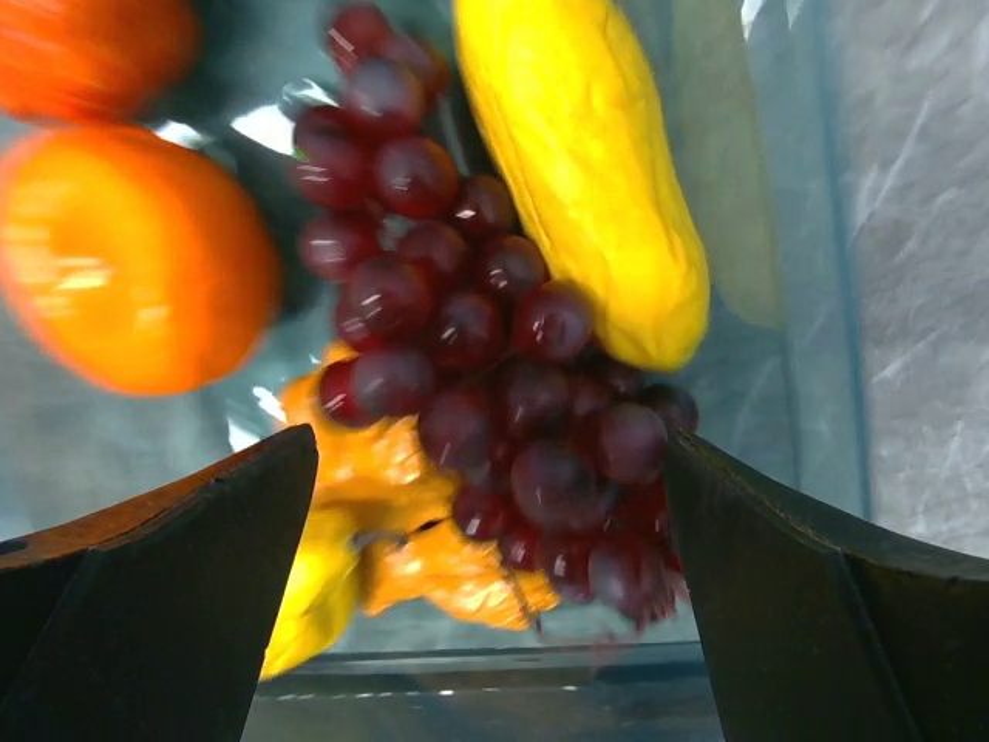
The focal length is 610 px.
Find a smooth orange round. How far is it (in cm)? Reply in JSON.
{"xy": [139, 258], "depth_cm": 16.3}
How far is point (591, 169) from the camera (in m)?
0.146
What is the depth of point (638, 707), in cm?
26.0
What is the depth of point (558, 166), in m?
0.148
